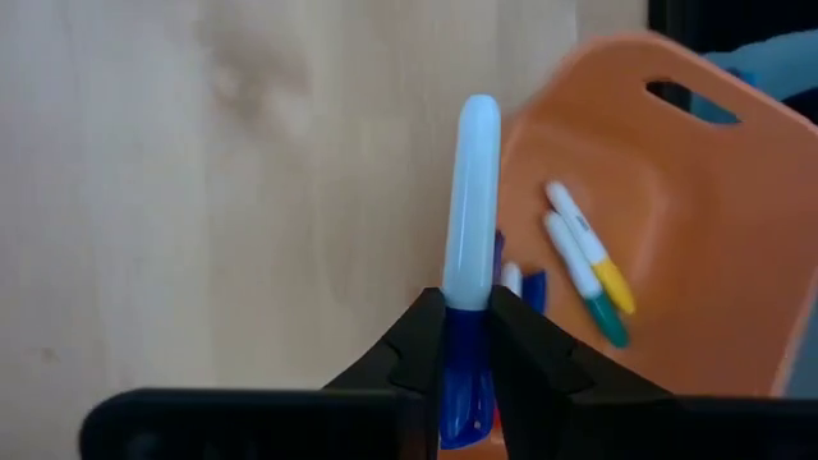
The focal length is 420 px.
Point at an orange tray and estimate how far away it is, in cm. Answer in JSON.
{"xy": [694, 189], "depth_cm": 21.7}
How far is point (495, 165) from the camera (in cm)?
10.1
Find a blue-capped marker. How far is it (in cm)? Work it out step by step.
Position in the image: (467, 404)
Endpoints: (444, 271), (491, 272)
Span in pixels = √((491 − 444)² + (272 − 271)²) = 47 px
True span ≈ 1.1 cm
Distance = focal length × true span / span in pixels = 420 × 1.1 / 47 = 9.8 cm
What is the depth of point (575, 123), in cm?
21.1
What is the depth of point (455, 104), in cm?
20.9
